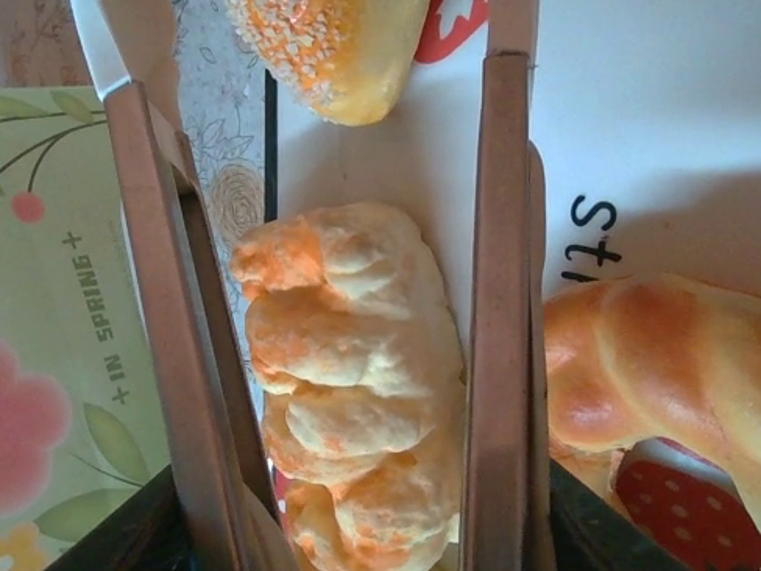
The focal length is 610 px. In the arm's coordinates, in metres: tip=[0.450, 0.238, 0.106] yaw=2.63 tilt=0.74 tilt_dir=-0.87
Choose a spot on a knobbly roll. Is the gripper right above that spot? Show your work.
Knobbly roll: pixel (345, 383)
Going straight down, the gripper lands at: (359, 480)
Error right in the image ≈ -0.043 m
Error up in the image ≈ -0.011 m (measured in the arm's xy plane; from this camera angle, the point appears above the landing spot)
Image right, in the arm's axes = (cos(yaw), sin(yaw)) = (cos(2.63), sin(2.63)) = (-0.872, 0.490)
Image up, in the arm's axes = (-sin(yaw), cos(yaw)) = (-0.490, -0.872)
Move = error right · image right + error up · image up = -0.043 · (-0.872, 0.490) + (-0.011) · (-0.490, -0.872) = (0.043, -0.011) m
New position = tip + move = (0.450, 0.238) + (0.043, -0.011) = (0.493, 0.227) m
Distance to move = √(0.043² + (-0.011)²) = 0.044 m
Lined up (within 0.02 m)? 0.044 ≥ 0.02, so no
